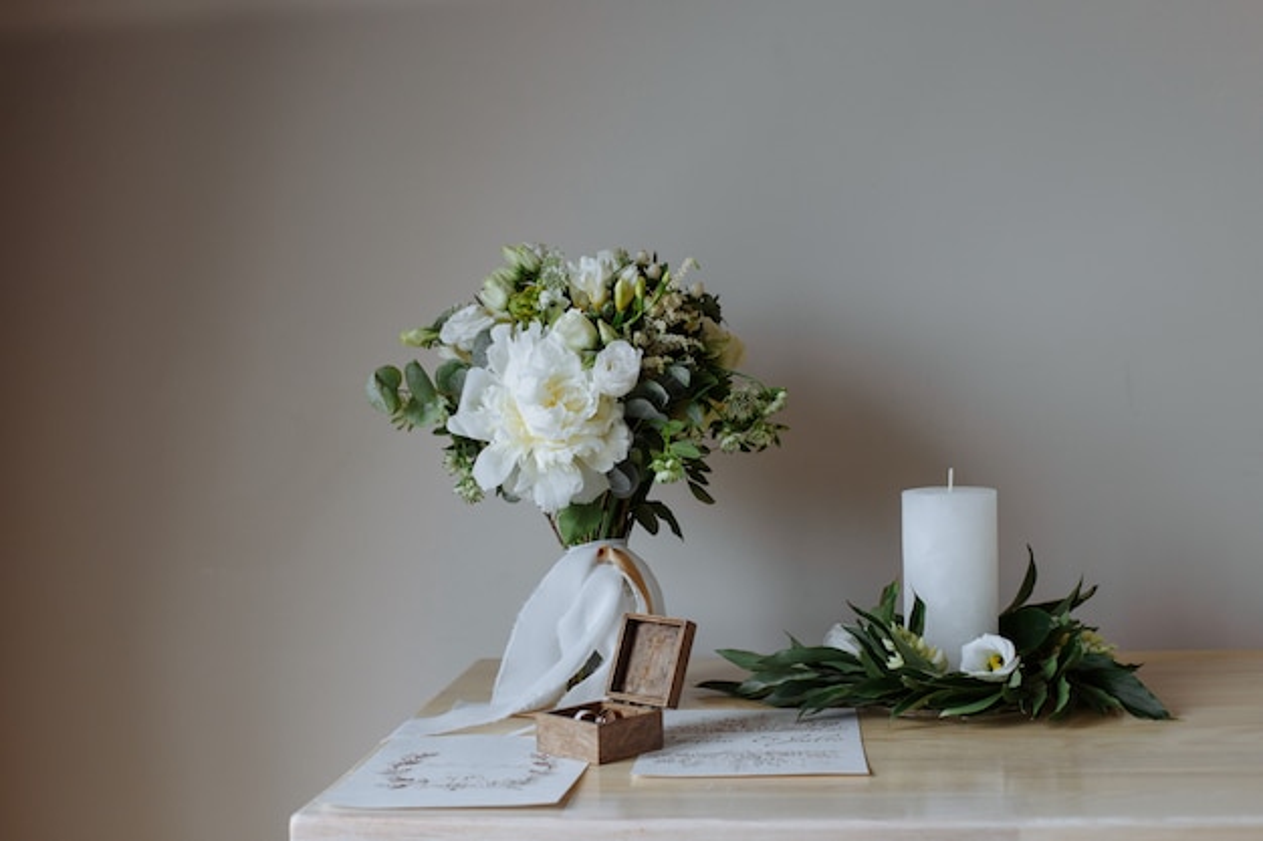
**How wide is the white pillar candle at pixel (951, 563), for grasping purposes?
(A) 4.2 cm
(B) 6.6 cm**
(B)

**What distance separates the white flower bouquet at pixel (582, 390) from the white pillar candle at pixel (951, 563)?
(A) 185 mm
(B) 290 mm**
(B)

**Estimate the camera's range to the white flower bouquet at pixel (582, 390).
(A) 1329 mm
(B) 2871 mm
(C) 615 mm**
(A)

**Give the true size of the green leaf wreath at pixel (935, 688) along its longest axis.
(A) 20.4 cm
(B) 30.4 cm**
(B)

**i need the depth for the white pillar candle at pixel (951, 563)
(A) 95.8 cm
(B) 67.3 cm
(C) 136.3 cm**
(C)

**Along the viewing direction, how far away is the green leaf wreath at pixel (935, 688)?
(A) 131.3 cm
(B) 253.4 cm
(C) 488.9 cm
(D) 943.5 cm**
(A)

